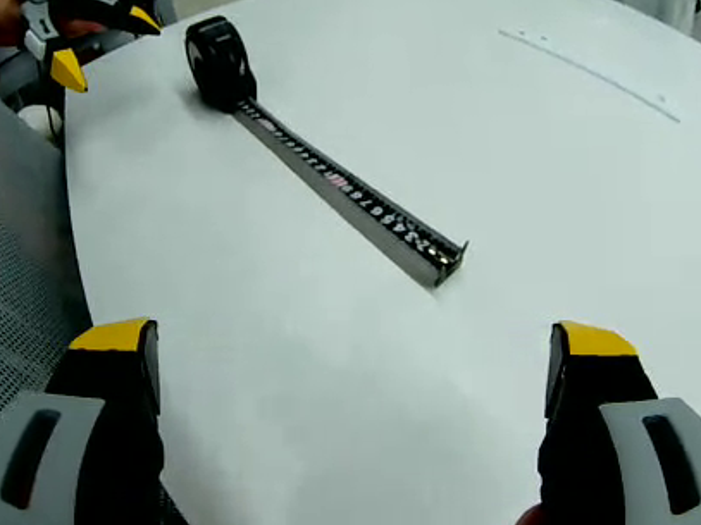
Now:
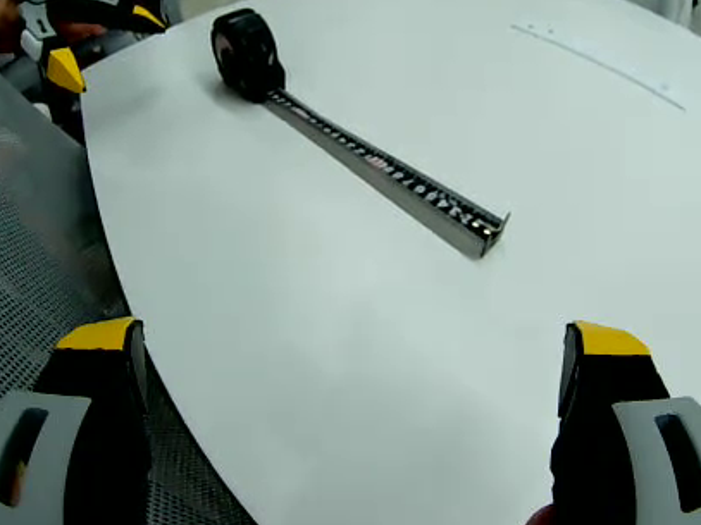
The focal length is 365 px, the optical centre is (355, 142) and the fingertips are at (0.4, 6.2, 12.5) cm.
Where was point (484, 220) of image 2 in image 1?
[441, 248]
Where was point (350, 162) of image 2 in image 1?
[310, 179]
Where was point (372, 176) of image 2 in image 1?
[331, 194]
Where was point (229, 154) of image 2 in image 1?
[195, 166]
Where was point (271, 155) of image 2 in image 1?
[239, 167]
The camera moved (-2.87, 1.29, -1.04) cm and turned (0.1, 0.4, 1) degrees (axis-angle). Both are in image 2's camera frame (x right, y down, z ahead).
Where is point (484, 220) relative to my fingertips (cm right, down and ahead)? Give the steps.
In image 1: (441, 248)
Lens distortion: too large to triangulate
Depth by eye ≈ 21.0 cm
Right of the camera ≈ 7.9 cm
Down from the camera ≈ 4.7 cm
From the fingertips = (right, down, depth) − fingertips = (7.9, 4.7, 21.0) − (0.4, 6.2, 12.5) = (7.5, -1.5, 8.5) cm
Between the fingers? no
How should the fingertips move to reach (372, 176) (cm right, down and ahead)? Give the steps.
In image 1: (331, 194)
Lens distortion: small
Without the rotation = (331, 194) rotated by (-0.1, -0.4, -1) degrees = (329, 195)
Disparity in x = 329 − 372 = -43 px
Pixels from centre = 329 − 355 = -26 px
Depth = (focal length × move right − pixels from centre × move ahead) / disparity = (365 × (-2.87) − (-26) × (-1.04)) / (-43) = (-1047.55 − 27.04) / (-43) = -1074.59 / (-43) = 25.0 cm
Right of the camera = (x − centre x) × depth / focal length = (372 − 355) × 25.0 / 365 = 1.2 cm
Down from the camera = (y − centre y) × depth / focal length = (176 − 142) × 25.0 / 365 = 2.3 cm
From the fingertips = (right, down, depth) − fingertips = (1.2, 2.3, 25.0) − (0.4, 6.2, 12.5) = (0.8, -3.9, 12.5) cm
Between the fingers? no
